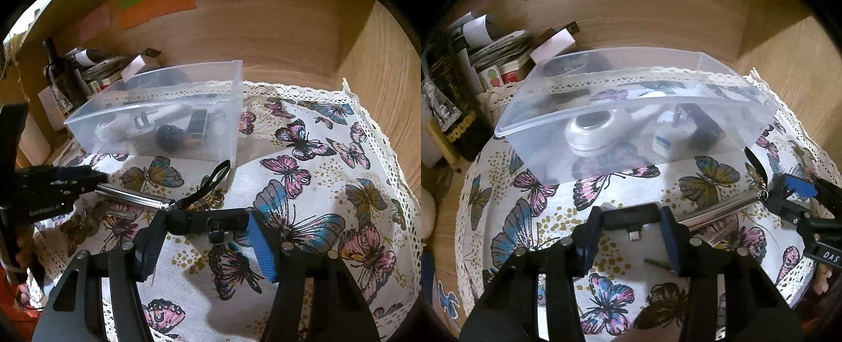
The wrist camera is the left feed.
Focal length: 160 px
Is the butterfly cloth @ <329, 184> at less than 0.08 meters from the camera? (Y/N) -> N
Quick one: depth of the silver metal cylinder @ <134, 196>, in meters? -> 0.146 meters
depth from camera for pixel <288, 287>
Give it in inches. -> 1.8 inches
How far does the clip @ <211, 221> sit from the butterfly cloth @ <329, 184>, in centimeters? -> 12.4 centimeters
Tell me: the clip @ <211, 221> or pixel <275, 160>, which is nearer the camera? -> the clip @ <211, 221>
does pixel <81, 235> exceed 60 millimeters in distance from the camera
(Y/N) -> Y
